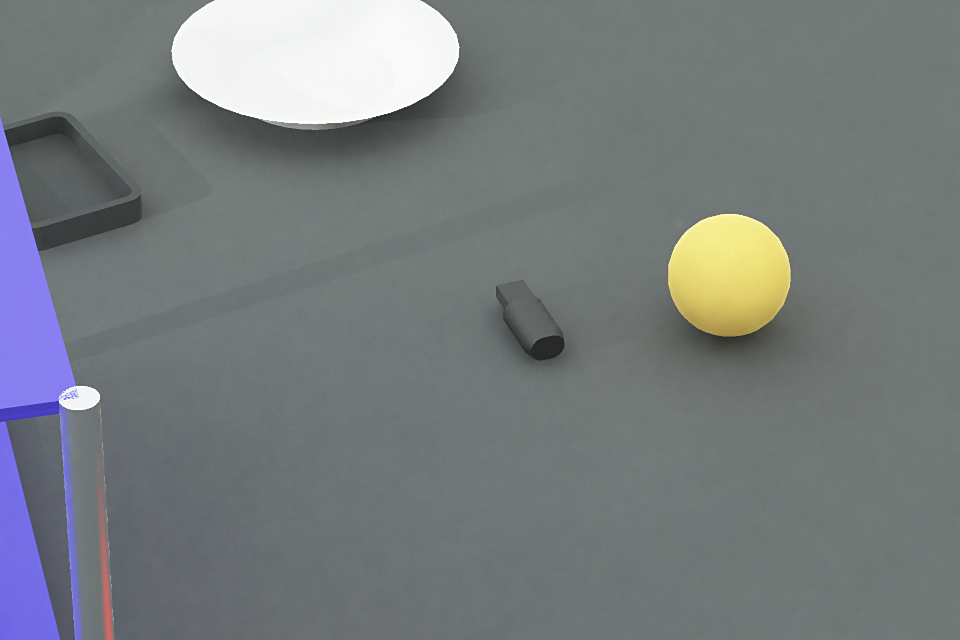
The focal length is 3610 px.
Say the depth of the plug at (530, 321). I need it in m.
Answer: 1.60 m.
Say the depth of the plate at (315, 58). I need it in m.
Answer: 1.80 m.
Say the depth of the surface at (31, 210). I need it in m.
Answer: 1.69 m.
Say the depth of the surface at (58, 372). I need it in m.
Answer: 1.24 m.
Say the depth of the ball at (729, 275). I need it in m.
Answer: 1.58 m.
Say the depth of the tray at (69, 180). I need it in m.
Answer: 1.71 m.
